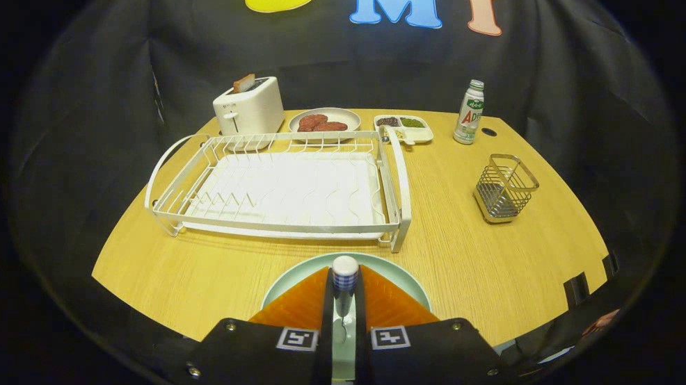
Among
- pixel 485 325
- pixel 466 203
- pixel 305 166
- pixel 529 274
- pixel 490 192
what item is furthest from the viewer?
pixel 305 166

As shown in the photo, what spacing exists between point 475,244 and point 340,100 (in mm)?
734

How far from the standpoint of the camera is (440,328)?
6.7cm

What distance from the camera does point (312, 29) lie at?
1.945 feet

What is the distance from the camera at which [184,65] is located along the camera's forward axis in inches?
23.21

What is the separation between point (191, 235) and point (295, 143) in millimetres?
347

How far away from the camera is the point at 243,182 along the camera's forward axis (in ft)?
1.39

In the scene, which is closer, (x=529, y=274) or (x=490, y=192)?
(x=529, y=274)

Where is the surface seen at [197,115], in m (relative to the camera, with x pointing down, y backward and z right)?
(-0.355, -0.756, -0.608)

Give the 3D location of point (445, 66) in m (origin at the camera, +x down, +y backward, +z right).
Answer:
(-0.562, -0.695, 0.403)

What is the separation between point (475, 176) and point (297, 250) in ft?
1.30

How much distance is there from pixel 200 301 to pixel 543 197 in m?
0.67

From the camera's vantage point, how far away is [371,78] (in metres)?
0.74

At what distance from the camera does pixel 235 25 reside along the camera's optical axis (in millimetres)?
529

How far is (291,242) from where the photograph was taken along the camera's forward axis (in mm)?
315

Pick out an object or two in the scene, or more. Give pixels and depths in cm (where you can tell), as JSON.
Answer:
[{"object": "table", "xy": [474, 268], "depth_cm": 26.0}, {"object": "pale green plate", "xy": [293, 279]}, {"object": "white toaster", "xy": [249, 105], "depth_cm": 43.1}, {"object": "white dish rack", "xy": [286, 188], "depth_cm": 41.0}, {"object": "white bottle", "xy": [469, 112], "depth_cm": 47.6}, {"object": "wire basket", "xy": [505, 188]}]

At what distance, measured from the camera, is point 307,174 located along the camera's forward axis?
44.5 centimetres

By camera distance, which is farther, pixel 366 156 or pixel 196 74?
pixel 196 74
